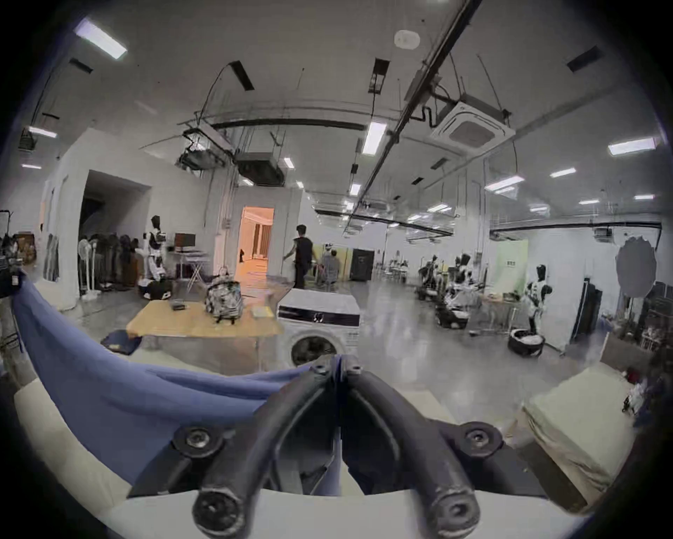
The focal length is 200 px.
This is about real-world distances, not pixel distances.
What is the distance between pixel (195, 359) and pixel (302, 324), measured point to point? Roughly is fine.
About 0.7m, straight-line.
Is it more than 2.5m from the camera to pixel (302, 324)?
no
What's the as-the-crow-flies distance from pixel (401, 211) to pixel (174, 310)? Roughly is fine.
Straight line: 5.5m.
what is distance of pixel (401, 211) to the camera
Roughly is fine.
Roughly 5.3m from the viewpoint.
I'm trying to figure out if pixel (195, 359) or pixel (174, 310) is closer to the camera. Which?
Pixel (195, 359).
